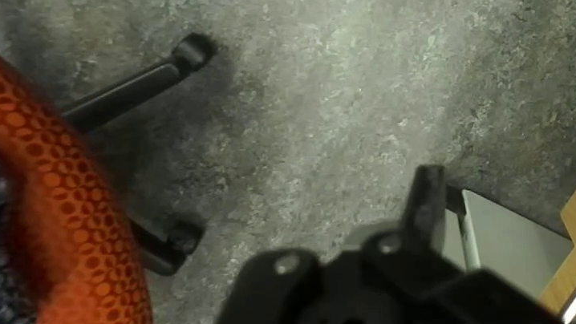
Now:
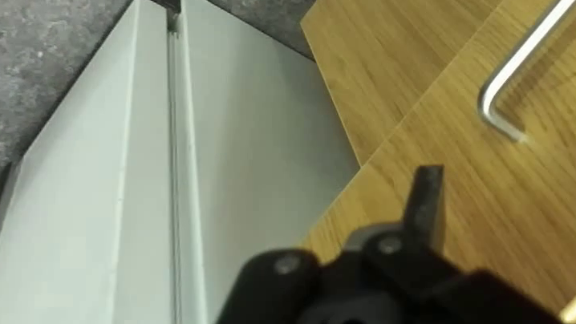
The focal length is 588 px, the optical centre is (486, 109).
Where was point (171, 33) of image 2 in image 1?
[462, 235]
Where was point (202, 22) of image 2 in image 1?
[482, 220]
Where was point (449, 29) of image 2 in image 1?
out of view
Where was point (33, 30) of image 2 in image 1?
[360, 229]
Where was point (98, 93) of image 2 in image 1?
hidden
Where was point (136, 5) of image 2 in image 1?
hidden
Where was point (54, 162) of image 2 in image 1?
out of view
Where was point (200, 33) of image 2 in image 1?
[482, 232]
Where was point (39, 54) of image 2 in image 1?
hidden
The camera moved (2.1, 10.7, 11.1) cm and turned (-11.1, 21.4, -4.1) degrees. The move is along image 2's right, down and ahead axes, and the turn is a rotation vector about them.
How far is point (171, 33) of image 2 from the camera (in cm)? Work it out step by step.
In image 1: (462, 235)
Lens distortion: small
Without the rotation = (462, 235) rotated by (11.1, -21.4, 4.1) degrees = (225, 114)
Parallax in y = 114 - 33 = 81 px
Pixels from centre = 114 - 109 = 5 px
Depth = (focal length · move down - pixels from centre · move ahead) / parallax = (588 · 10.7 - 5 · 11.1) / 81 = (6291.6 - 55.5) / 81 = 6236.1 / 81 = 77.0 cm
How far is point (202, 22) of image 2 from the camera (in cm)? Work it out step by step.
In image 1: (482, 220)
Lens distortion: small
Without the rotation = (482, 220) rotated by (11.1, -21.4, 4.1) degrees = (248, 99)
Parallax in y = 99 - 22 = 77 px
Pixels from centre = 99 - 109 = -10 px
Depth = (focal length · move down - pixels from centre · move ahead) / parallax = (588 · 10.7 - (-10) · 11.1) / 77 = (6291.6 - (-111)) / 77 = 6402.6 / 77 = 83.2 cm
